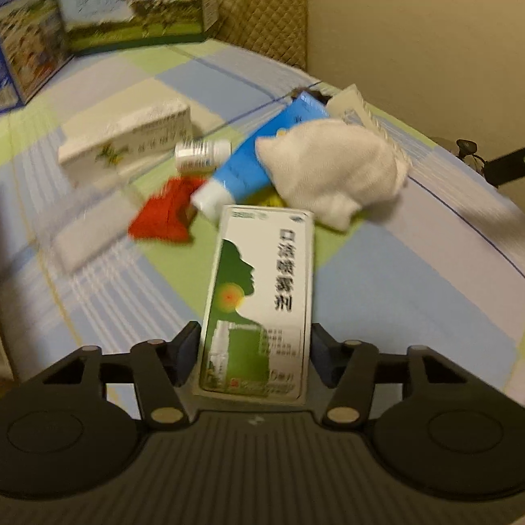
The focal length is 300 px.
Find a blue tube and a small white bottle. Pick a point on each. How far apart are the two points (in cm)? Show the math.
Blue tube: at (256, 162), depth ≈ 20.6 cm
Small white bottle: at (203, 152), depth ≈ 23.1 cm
Difference in the image plane ≈ 4.6 cm
Depth difference = 23.1 - 20.6 = 2.5 cm
Straight-line distance = √(difference in the image plane² + depth difference²) = √(4.6² + 2.5²) = 5.2 cm
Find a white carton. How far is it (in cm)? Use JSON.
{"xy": [127, 141], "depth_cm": 23.3}
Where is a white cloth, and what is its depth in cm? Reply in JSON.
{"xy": [332, 170], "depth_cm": 18.3}
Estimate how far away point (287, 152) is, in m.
0.19
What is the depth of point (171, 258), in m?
0.21
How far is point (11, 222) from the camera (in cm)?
22.0
